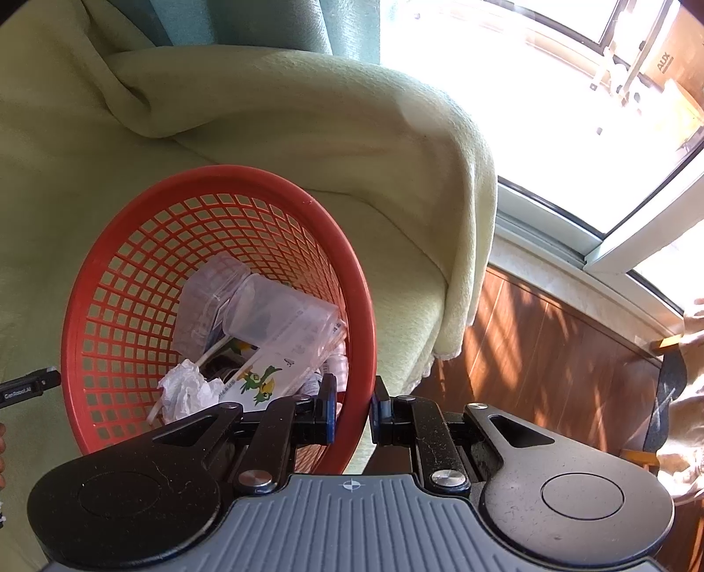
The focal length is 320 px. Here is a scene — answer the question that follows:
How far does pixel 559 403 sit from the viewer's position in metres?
0.679

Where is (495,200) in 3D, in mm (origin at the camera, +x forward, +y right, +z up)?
(304, 149, 105)

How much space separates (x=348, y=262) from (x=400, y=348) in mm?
236

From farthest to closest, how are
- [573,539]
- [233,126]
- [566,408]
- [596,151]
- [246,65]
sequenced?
[566,408], [596,151], [233,126], [246,65], [573,539]

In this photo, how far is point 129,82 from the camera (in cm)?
29.6

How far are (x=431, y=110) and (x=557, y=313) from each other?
73.3 centimetres

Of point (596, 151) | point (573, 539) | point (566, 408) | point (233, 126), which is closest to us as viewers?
point (573, 539)

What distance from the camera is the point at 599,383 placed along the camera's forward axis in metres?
0.687

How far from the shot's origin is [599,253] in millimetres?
672

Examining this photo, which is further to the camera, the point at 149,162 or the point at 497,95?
the point at 497,95

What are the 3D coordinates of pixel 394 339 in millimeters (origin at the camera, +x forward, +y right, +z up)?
(337, 45, -39)

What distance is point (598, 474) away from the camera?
0.154ft

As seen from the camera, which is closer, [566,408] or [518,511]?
[518,511]

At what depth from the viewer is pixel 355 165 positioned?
1.040 ft

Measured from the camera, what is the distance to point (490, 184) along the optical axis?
0.282 metres

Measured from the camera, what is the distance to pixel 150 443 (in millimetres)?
60

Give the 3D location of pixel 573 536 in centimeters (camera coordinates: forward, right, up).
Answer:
(3.4, 3.7, -3.9)

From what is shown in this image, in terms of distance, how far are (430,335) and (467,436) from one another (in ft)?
1.059

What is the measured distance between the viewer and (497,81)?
0.496m

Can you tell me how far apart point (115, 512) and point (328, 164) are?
0.344 m

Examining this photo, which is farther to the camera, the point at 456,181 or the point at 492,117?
the point at 492,117

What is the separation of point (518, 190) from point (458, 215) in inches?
22.64

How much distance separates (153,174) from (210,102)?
0.156 meters
